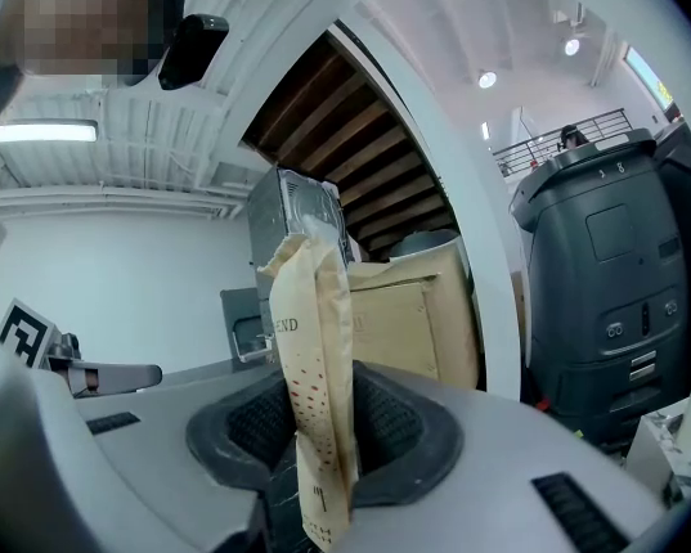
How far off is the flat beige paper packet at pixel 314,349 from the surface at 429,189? Estimated: 2.18 m.
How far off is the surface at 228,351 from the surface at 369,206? Estimated: 2.62 m.
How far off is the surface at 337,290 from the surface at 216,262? Estimated: 2.92 m.
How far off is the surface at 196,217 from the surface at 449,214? Estimated: 3.31 m.
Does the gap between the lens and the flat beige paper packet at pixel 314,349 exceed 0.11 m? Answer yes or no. no
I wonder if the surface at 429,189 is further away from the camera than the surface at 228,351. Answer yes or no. no
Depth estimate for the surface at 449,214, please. Looks like 2.04 m.
